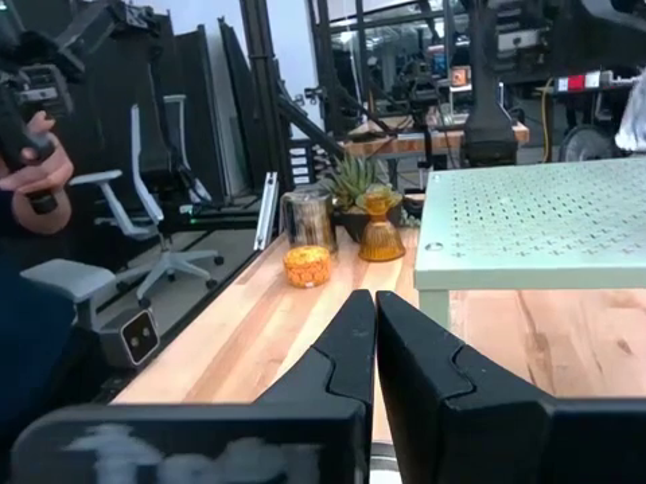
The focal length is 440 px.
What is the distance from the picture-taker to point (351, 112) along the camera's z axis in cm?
219.4

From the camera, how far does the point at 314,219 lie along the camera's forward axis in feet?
2.138

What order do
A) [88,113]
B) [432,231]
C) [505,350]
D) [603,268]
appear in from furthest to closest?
[88,113]
[505,350]
[432,231]
[603,268]

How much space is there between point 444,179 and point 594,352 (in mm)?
201

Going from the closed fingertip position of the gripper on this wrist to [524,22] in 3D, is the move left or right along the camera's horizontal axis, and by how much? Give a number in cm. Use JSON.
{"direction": "right", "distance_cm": 13.0}

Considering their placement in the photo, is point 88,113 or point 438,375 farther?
point 88,113

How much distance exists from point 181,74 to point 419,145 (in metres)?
2.327

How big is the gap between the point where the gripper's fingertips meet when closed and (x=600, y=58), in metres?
0.286

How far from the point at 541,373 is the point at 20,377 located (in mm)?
534

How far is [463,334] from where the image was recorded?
42.5 cm

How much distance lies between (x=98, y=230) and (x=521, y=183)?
257.8 cm

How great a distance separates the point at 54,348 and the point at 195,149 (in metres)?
3.035

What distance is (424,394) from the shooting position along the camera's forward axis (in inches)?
2.72

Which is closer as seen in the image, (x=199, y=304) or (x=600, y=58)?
(x=600, y=58)

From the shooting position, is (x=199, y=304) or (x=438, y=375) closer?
(x=438, y=375)

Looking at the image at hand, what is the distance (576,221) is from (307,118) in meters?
0.558

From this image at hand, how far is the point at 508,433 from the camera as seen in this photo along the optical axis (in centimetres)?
4.3

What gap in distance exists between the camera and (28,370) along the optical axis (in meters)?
0.494

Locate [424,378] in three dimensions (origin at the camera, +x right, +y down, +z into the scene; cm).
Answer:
(1.6, 2.1, 6.8)

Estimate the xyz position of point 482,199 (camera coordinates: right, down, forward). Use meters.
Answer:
(0.120, -0.032, 0.323)

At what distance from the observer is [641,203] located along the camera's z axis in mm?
270

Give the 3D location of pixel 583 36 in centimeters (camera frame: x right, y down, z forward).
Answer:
(17.8, -14.0, 28.9)

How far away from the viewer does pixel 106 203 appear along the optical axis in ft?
7.930

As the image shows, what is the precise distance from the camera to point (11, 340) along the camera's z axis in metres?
0.485

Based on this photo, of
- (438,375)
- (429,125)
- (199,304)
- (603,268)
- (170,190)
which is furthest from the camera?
(429,125)

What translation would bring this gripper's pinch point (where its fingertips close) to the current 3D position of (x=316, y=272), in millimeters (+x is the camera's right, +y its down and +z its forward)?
(-22, 20, 454)

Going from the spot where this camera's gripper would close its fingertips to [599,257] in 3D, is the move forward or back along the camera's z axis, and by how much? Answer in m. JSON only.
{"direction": "forward", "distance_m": 0.099}
